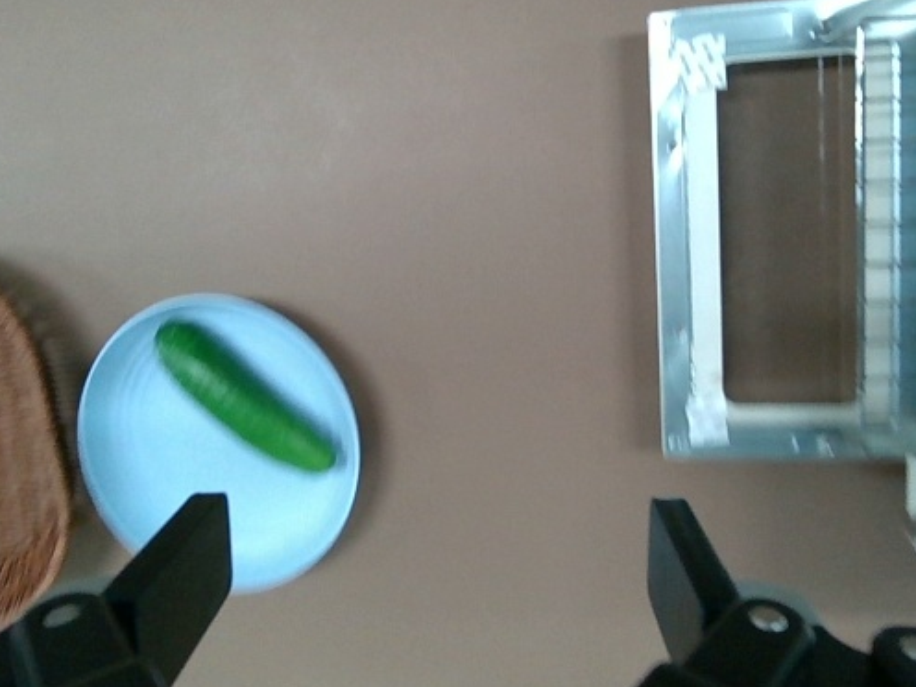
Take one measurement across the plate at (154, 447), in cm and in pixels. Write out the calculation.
Physical size: about 22.3 cm
Edge pixels: (85, 382), (355, 492)
Apparent size = sqrt((355 - 85)^2 + (492 - 382)^2) = 292 px
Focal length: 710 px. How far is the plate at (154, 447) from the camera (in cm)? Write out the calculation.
Depth = focal length * physical size / apparent size = 710 * 22.3 / 292 = 54.2 cm
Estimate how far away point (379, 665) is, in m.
0.56
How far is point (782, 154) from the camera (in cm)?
48.2
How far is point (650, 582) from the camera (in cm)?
13.2
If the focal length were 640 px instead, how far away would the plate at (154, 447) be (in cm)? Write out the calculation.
Depth = focal length * physical size / apparent size = 640 * 22.3 / 292 = 48.9 cm
